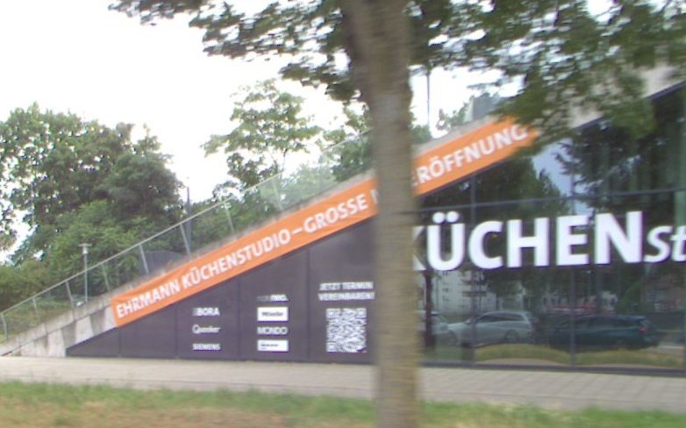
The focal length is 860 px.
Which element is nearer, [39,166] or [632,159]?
[632,159]

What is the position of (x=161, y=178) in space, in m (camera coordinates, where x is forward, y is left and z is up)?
(57.38, 12.13, 2.34)

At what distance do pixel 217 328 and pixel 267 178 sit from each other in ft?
107

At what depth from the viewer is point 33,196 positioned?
250 ft

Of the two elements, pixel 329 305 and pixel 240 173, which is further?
pixel 240 173

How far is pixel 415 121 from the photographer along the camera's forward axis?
575cm

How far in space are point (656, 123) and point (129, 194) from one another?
164 feet

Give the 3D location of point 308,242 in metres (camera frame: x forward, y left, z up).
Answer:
(20.86, 0.85, -0.65)

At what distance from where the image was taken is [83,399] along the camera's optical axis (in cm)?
1239

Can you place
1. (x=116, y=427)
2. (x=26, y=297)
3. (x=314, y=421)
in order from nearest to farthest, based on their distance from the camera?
(x=116, y=427) < (x=314, y=421) < (x=26, y=297)

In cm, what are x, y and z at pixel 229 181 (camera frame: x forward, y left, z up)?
(5647, 742, 207)

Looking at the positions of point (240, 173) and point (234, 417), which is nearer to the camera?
point (234, 417)

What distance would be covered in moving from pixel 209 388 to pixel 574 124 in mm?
9152

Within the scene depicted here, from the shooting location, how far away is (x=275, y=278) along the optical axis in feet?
69.4

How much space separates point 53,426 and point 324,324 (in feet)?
35.4

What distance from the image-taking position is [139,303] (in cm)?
2299

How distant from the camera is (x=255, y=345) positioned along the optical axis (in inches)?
838

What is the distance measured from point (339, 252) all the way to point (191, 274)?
4321mm

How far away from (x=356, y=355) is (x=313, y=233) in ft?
9.78

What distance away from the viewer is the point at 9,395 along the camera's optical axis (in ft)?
43.2

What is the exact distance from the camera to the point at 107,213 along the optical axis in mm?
56583

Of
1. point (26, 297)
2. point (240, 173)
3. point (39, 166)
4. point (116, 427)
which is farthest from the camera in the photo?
point (39, 166)

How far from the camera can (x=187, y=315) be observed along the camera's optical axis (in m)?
22.3
